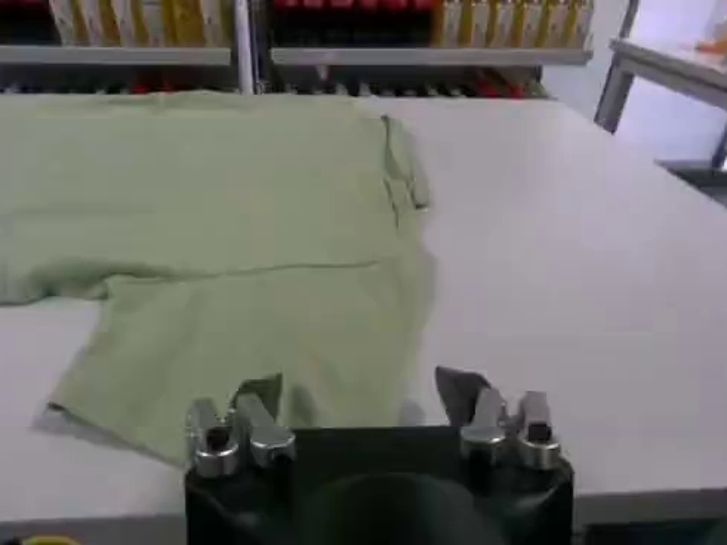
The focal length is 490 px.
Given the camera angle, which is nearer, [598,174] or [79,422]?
[79,422]

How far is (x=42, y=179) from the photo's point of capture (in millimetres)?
426

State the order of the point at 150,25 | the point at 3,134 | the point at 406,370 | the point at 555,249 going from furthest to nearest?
the point at 150,25 > the point at 3,134 > the point at 555,249 > the point at 406,370

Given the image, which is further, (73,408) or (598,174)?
(598,174)

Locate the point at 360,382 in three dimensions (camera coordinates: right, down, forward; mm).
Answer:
(-2, 55, 245)

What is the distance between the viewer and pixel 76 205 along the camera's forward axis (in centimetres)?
38.7

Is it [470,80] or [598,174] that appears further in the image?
[470,80]

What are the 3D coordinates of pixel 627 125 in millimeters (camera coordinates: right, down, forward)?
(1195, -666, 2252)

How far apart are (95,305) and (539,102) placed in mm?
638

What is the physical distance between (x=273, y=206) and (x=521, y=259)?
0.648ft

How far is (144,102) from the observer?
0.62 m

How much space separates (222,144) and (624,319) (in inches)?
16.02

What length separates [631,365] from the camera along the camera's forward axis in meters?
0.27

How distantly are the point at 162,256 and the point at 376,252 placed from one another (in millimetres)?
147

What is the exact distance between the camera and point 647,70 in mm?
1149

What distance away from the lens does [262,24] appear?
4.016ft

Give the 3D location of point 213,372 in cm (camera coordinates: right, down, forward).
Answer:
(-7.6, 5.1, 24.5)

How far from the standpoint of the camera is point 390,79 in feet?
5.17

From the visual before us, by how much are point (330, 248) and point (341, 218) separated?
4.5 centimetres

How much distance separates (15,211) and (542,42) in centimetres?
138.7

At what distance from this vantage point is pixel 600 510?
0.21 metres

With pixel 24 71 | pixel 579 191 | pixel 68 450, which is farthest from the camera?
pixel 24 71

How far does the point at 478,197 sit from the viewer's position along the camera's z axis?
17.13 inches
